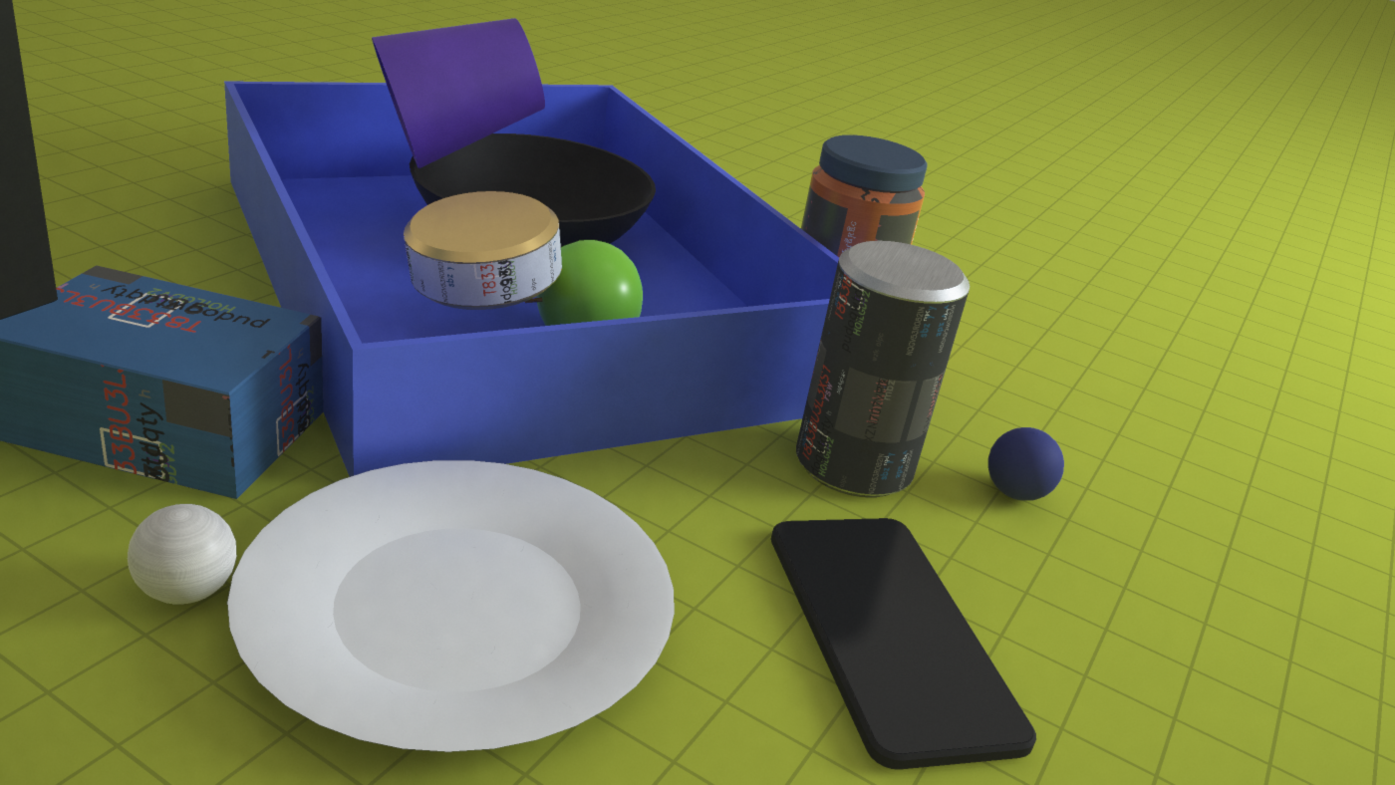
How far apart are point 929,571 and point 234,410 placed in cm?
32.6

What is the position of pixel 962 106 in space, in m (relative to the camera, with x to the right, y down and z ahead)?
(0.319, -0.346, 1.354)

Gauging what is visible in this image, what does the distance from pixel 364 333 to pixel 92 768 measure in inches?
12.70

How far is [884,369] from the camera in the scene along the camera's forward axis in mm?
551

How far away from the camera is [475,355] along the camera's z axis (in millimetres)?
531

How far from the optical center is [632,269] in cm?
65.9

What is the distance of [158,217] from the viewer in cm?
76.1

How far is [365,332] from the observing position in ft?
2.170

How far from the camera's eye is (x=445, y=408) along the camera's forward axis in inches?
21.20

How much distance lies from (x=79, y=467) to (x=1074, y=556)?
48.5 cm

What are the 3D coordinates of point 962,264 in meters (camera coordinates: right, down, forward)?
(0.213, -0.103, 0.905)

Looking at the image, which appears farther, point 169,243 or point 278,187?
point 169,243

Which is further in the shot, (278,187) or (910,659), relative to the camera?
(278,187)

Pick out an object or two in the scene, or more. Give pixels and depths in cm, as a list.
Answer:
- box (160,380): 49.1 cm

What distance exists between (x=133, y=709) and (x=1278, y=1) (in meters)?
2.983

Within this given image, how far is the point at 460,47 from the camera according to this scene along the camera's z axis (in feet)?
2.367

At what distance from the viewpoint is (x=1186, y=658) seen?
51.8 cm

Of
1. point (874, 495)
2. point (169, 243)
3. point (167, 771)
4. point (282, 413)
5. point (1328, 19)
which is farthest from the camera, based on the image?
point (1328, 19)
